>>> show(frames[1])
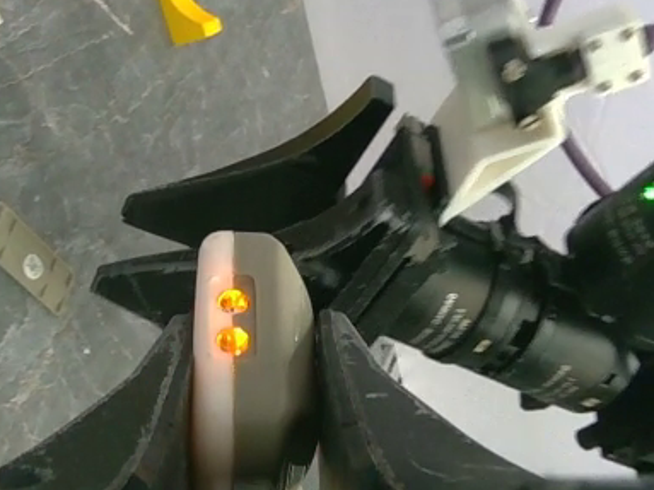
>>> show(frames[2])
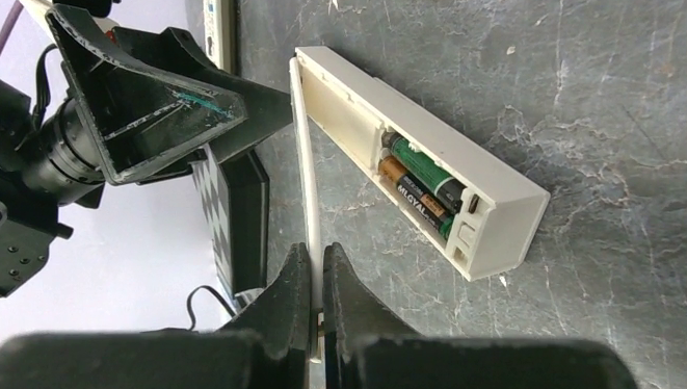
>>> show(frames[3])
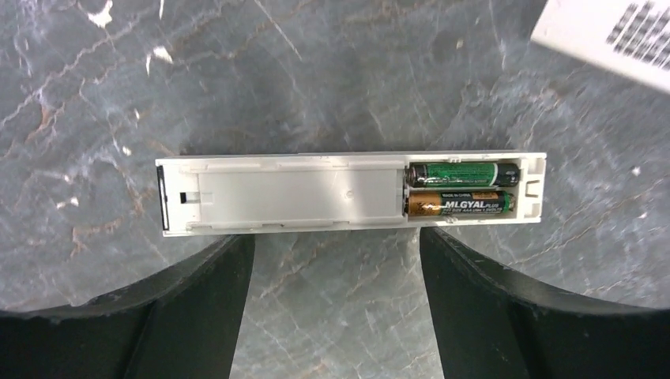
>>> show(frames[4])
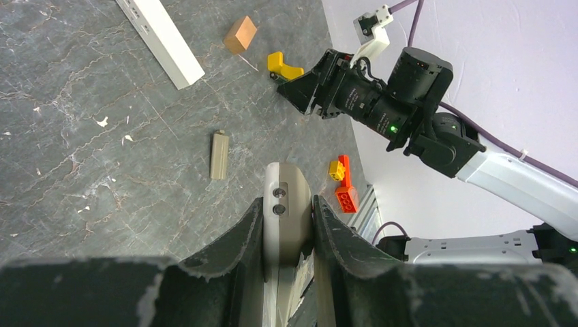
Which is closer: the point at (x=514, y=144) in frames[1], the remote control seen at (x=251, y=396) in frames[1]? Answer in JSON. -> {"value": "remote control seen at (x=251, y=396) in frames[1]"}
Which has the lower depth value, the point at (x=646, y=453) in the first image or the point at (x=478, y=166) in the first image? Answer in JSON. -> {"value": "point at (x=478, y=166) in the first image"}
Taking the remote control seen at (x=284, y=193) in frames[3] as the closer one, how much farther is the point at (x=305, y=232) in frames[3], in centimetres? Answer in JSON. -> {"value_cm": 2.9}
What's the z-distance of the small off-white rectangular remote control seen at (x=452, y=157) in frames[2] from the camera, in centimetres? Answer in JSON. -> {"value_cm": 14.2}
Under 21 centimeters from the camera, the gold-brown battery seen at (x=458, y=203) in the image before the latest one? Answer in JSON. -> {"value": true}
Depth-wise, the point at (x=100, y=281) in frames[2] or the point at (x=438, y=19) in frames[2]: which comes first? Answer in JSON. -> {"value": "point at (x=438, y=19) in frames[2]"}
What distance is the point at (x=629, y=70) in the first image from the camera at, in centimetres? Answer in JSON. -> {"value_cm": 22.0}
